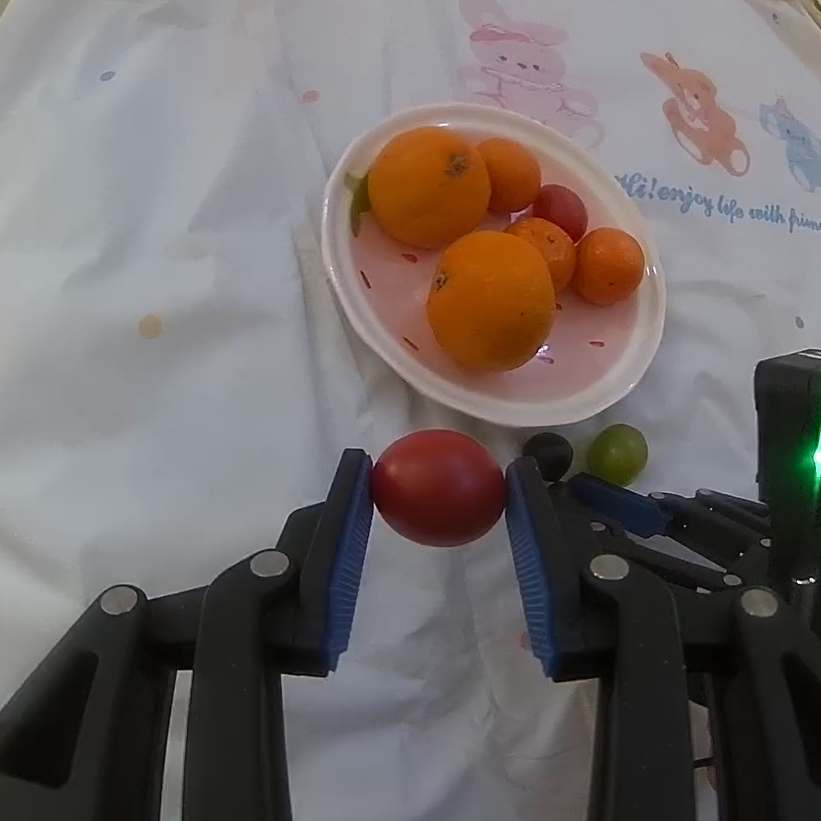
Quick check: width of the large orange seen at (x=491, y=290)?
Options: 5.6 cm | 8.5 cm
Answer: 5.6 cm
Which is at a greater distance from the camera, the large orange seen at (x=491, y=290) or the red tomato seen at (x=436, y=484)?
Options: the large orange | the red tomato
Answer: the large orange
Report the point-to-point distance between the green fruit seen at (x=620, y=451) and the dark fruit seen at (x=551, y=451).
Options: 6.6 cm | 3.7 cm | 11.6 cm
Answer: 3.7 cm
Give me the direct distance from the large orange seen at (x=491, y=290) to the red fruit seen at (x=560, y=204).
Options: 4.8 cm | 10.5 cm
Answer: 10.5 cm
